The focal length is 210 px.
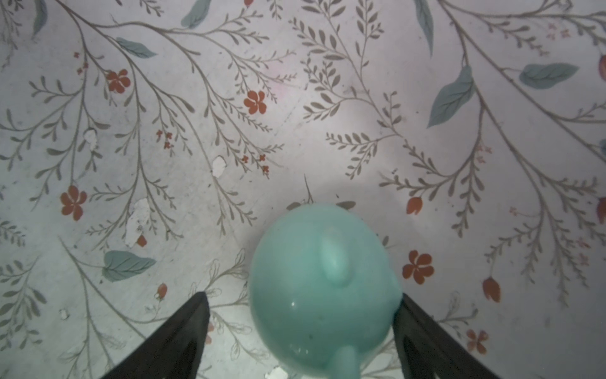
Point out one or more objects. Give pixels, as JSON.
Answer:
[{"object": "loose mint domed cap", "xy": [324, 288]}]

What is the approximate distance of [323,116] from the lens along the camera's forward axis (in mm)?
125

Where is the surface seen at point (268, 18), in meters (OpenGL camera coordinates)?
(-0.020, 0.098, -0.132)

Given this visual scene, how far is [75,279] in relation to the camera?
126mm

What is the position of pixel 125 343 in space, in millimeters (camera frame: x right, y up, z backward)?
(-101, -84, -122)

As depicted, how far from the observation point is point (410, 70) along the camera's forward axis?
4.91 inches

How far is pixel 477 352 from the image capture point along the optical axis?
11.1 cm

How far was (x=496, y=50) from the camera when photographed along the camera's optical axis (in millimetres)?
123

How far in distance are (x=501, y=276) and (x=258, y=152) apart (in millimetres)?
147

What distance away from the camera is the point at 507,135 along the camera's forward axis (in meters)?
0.119

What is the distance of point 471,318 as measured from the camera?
4.42 inches

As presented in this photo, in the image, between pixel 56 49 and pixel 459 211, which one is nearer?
pixel 459 211

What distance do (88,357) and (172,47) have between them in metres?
0.180

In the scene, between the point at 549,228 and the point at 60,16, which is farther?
the point at 60,16

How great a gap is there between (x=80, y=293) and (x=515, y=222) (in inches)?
9.88

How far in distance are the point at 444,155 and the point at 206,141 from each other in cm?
13.8

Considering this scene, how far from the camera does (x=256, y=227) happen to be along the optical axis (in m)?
0.122
